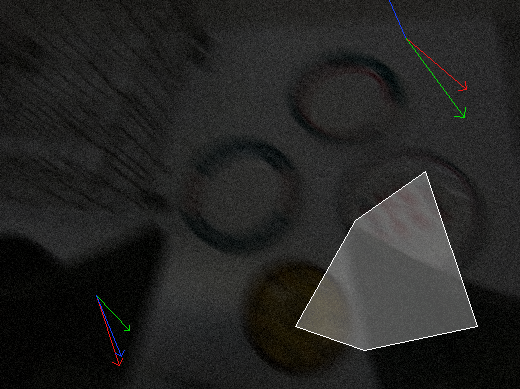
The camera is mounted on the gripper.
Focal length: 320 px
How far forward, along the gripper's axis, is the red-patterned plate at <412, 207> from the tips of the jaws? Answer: 21.5 cm
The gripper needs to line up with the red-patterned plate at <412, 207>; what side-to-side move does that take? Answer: 22.6 cm right
